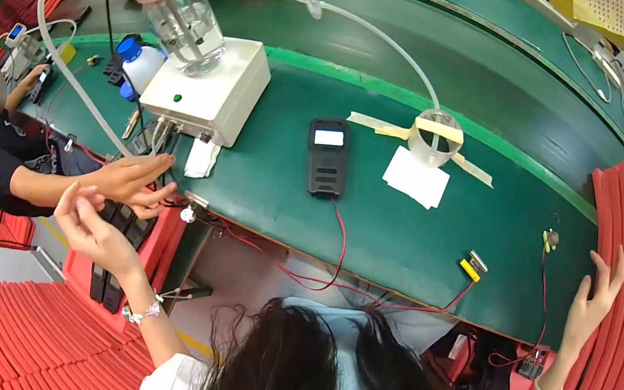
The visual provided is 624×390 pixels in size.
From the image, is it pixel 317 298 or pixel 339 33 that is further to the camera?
pixel 339 33

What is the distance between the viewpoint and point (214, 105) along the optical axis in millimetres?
351

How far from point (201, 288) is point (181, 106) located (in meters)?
0.851

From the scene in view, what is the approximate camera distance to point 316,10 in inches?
12.29

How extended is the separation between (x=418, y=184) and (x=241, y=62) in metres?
0.329

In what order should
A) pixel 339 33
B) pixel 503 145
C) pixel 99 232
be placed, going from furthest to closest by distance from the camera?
pixel 339 33
pixel 503 145
pixel 99 232

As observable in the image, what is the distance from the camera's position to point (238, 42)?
38.5 centimetres

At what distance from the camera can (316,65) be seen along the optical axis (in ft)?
1.564

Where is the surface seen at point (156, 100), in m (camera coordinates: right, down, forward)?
(-0.235, -0.151, 0.360)

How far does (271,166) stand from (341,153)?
0.369ft

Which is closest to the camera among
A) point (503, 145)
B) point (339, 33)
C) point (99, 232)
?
point (99, 232)

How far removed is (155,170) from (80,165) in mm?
585

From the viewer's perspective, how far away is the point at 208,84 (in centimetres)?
36.2

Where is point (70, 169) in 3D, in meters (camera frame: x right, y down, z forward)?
(-0.783, -0.102, 0.644)

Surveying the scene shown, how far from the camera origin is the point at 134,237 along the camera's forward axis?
1.882ft

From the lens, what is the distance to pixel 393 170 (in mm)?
427

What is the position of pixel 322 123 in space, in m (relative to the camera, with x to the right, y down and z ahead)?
(0.017, -0.112, 0.428)

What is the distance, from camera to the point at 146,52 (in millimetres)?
361

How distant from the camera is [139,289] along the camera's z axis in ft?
0.853

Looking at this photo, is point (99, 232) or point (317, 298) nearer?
point (99, 232)

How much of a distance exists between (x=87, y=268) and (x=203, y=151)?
1.645 ft

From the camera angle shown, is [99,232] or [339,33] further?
[339,33]

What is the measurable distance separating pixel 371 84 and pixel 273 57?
0.192 metres
